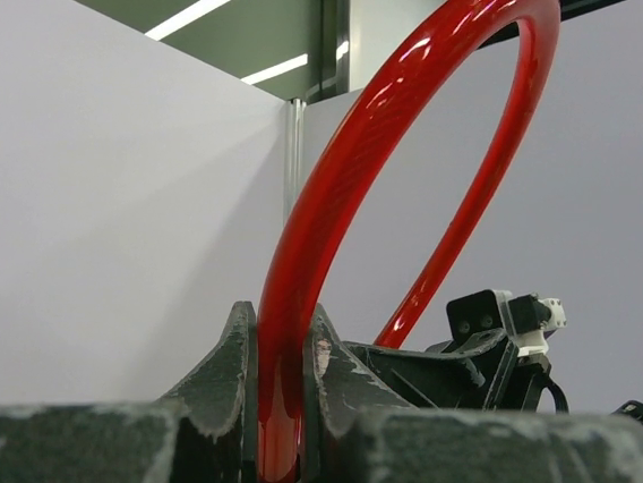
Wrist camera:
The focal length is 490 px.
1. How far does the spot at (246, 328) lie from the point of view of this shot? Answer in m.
Estimated at 0.115 m.
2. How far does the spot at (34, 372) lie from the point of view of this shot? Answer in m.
Estimated at 0.602 m.
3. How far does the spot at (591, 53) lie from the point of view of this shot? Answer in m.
Estimated at 0.727 m.
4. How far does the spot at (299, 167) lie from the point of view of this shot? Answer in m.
Estimated at 0.997 m.
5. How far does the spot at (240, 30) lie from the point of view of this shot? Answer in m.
Estimated at 1.303 m.
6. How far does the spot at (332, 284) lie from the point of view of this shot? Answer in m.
Estimated at 0.932 m.
